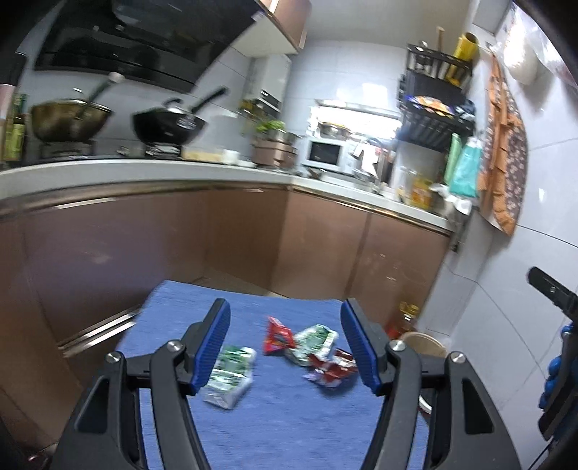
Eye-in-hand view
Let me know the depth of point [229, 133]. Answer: It's 135.5 centimeters away.
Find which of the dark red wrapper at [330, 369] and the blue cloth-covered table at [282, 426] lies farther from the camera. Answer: That's the dark red wrapper.
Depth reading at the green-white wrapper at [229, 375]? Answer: Roughly 31.8 centimeters.
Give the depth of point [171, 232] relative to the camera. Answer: It's 55.0 centimeters away.
